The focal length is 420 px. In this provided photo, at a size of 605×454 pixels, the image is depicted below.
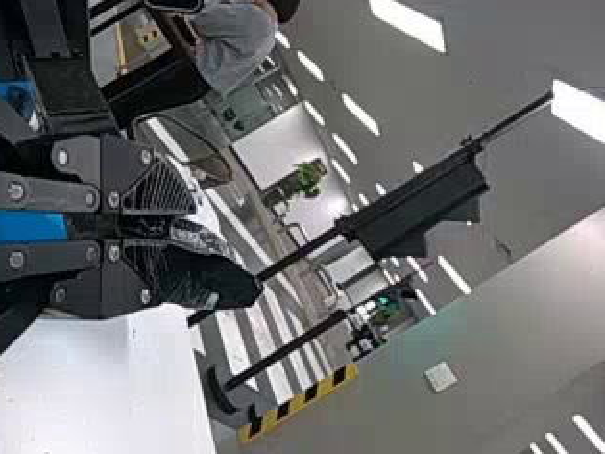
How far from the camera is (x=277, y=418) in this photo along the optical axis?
241.6 centimetres

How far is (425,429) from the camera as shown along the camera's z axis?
2.06 meters

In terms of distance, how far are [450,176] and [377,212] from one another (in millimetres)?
414

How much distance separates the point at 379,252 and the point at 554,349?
1009 millimetres

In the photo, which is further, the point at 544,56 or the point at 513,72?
the point at 513,72

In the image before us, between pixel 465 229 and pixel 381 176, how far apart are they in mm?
2070

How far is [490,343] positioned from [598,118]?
1373mm

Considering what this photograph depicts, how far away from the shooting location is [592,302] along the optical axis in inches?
81.85

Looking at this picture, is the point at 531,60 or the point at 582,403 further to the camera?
the point at 531,60

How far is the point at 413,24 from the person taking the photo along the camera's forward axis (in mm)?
3589

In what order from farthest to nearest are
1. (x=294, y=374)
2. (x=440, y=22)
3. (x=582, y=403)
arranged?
1. (x=294, y=374)
2. (x=440, y=22)
3. (x=582, y=403)

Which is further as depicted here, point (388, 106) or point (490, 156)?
point (388, 106)

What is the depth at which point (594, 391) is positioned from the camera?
2.21 m

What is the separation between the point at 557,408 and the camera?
7.008 ft

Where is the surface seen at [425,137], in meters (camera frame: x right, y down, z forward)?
(1.530, -1.110, 5.083)

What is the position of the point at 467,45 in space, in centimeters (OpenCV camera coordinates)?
(132.6, -145.9, 324.3)

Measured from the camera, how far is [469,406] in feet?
6.68

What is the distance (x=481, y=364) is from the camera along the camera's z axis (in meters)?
2.13

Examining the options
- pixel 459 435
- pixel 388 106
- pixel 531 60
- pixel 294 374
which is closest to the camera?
pixel 459 435

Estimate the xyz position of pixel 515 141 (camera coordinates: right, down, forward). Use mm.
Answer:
(1700, -682, 3209)

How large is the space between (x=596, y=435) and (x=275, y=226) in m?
5.51

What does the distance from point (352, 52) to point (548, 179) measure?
3714mm

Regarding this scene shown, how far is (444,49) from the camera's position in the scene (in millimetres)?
3377
